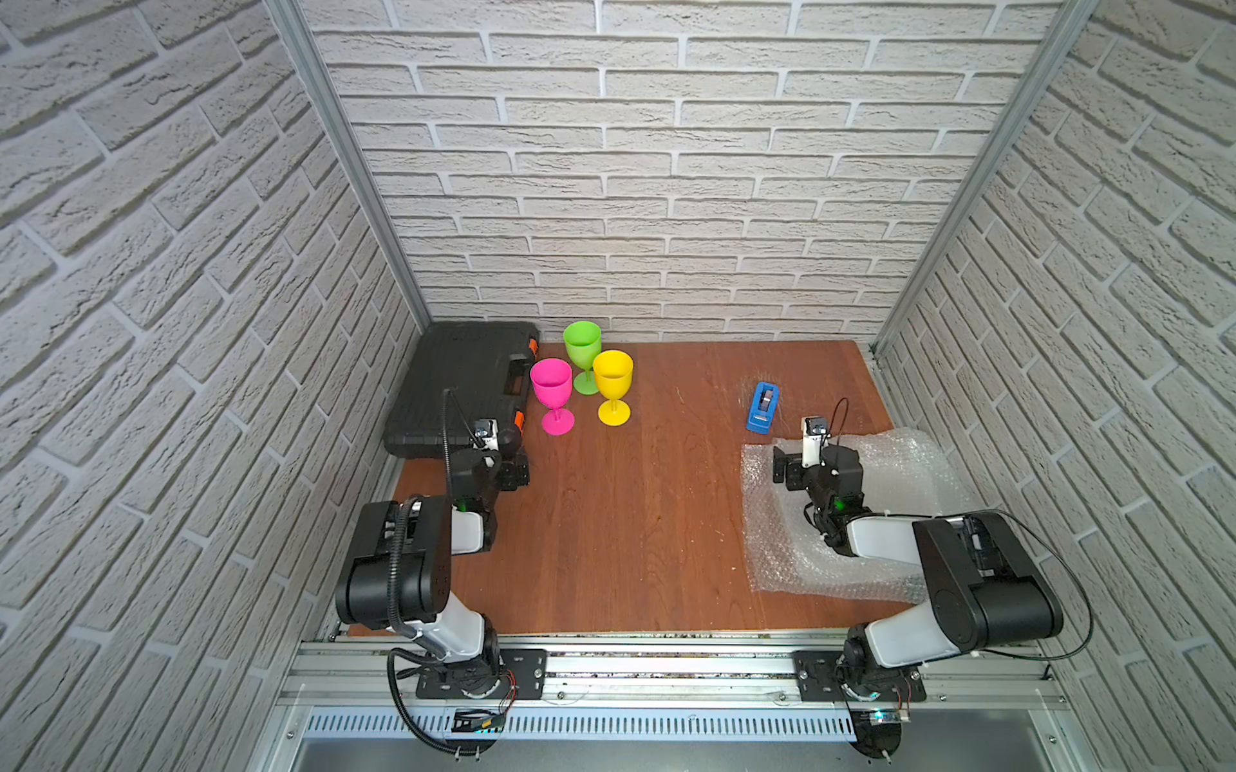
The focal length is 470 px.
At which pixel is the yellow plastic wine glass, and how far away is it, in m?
(613, 368), 1.001 m
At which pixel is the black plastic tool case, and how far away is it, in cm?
(445, 350), 111.5 cm
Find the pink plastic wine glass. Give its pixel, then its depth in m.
(553, 382), 0.941 m
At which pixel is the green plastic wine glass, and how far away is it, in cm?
(582, 339), 104.9 cm
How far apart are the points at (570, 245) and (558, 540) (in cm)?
63.2
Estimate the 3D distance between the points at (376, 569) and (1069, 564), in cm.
97.4
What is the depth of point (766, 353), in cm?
121.9
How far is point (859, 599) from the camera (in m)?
0.822
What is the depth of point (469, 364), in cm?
109.6
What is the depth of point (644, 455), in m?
1.019
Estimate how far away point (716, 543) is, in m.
0.902
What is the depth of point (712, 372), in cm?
117.3
